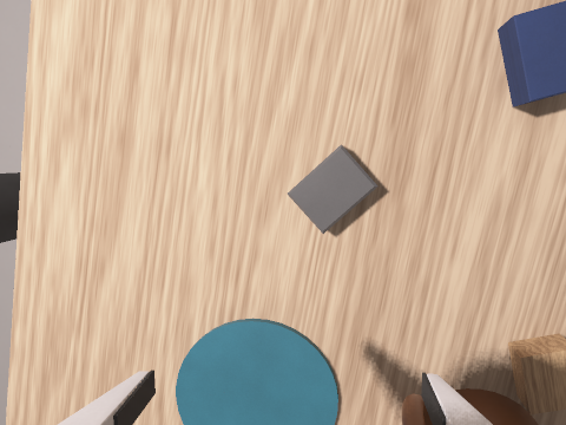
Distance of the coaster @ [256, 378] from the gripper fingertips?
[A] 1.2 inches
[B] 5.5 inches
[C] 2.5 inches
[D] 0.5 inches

[B] 5.5 inches

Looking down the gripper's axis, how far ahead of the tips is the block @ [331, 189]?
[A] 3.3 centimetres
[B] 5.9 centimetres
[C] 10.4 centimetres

[C] 10.4 centimetres

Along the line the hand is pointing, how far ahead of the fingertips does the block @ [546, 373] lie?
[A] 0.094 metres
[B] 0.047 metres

[A] 0.094 metres

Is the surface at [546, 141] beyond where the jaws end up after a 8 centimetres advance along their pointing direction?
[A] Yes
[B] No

[A] Yes

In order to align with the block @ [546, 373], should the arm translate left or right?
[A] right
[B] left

[A] right

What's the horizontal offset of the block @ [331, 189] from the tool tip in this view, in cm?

right: 1.3 centimetres

